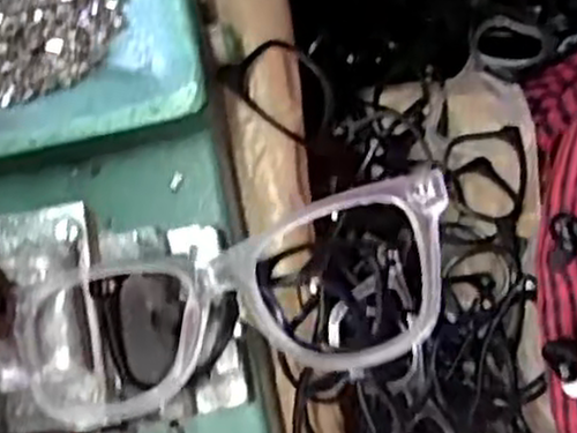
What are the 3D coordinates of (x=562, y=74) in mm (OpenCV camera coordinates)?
(171, -89, 556)

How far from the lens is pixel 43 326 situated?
27.1 centimetres

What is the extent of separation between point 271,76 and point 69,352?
0.781 ft

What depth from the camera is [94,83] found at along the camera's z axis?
41.0 cm

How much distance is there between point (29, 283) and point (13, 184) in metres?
0.167

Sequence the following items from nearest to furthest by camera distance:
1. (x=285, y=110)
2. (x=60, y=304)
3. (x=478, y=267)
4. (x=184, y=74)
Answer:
(x=60, y=304) < (x=184, y=74) < (x=285, y=110) < (x=478, y=267)

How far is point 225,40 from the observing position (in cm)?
45.3

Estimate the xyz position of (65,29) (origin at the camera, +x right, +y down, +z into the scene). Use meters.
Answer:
(-0.107, -0.090, 0.417)

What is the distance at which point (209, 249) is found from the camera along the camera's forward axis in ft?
1.302

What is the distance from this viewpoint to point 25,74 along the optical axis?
0.416 metres

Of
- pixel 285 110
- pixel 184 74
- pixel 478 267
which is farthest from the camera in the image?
pixel 478 267

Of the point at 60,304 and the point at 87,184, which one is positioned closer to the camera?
the point at 60,304

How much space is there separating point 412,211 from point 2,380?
0.137 m

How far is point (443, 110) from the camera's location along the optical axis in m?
0.556

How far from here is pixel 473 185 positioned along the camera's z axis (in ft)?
1.737

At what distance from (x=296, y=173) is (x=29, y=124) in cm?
13.9

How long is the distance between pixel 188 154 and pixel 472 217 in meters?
0.178

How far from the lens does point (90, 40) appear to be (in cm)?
41.7

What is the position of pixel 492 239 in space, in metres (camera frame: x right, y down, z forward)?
(0.115, 0.013, 0.500)

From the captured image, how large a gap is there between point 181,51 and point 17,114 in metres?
0.085

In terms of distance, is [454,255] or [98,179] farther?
[454,255]

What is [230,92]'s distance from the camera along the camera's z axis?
0.454 m

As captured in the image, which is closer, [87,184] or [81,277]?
[81,277]
